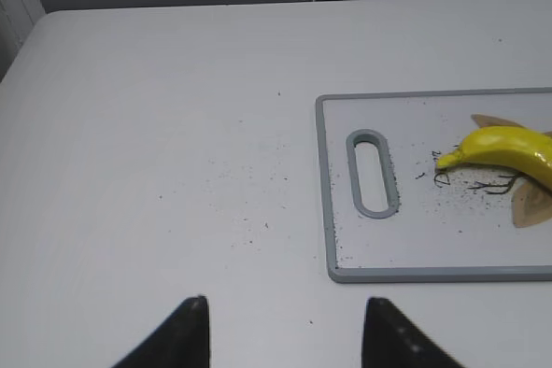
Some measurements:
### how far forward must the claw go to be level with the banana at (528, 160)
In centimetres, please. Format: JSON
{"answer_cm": 29.6}

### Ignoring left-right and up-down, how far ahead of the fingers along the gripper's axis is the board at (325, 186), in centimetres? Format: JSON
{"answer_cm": 31.0}

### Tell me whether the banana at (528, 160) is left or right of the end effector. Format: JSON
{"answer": "right"}

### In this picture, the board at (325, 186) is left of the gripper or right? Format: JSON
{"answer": "right"}

